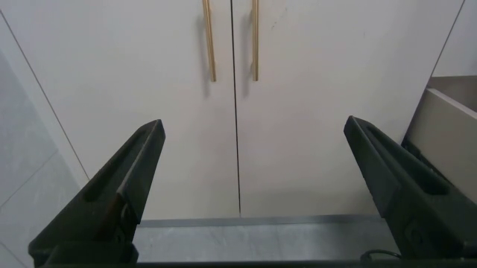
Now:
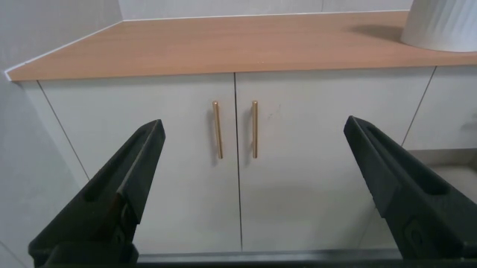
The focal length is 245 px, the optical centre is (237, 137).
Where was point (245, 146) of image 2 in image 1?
[243, 68]
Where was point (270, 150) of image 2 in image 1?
[273, 75]
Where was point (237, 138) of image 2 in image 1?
[233, 56]
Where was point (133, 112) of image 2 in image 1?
[106, 15]
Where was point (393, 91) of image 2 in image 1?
out of view
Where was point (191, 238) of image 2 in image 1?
[181, 199]
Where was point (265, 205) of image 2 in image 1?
[267, 155]
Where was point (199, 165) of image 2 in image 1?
[188, 96]
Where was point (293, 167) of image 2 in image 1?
[300, 101]
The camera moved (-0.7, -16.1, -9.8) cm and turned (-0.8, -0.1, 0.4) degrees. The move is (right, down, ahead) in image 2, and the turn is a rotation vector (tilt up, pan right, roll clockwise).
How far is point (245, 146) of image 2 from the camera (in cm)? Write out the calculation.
Match in image 1: (243, 68)
Lens distortion: small
Corrected for the turn = (243, 68) rotated by (0.8, 0.1, -0.4) degrees = (243, 64)
Disparity in y = 64 - 146 = -82 px
Pixels from centre = 64 - 137 = -73 px
Depth = (focal length * move down - pixels from centre * move ahead) / disparity = (245 * (-16.1) - (-73) * (-9.8)) / (-82) = (-3944.5 - 715.4) / (-82) = -4659.9 / (-82) = 56.8 cm
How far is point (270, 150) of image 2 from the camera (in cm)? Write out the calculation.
Match in image 1: (273, 75)
Lens distortion: small
Corrected for the turn = (273, 75) rotated by (0.8, 0.1, -0.4) degrees = (273, 71)
Disparity in y = 71 - 150 = -79 px
Pixels from centre = 71 - 137 = -66 px
Depth = (focal length * move down - pixels from centre * move ahead) / disparity = (245 * (-16.1) - (-66) * (-9.8)) / (-79) = (-3944.5 - 646.8) / (-79) = -4591.3 / (-79) = 58.1 cm
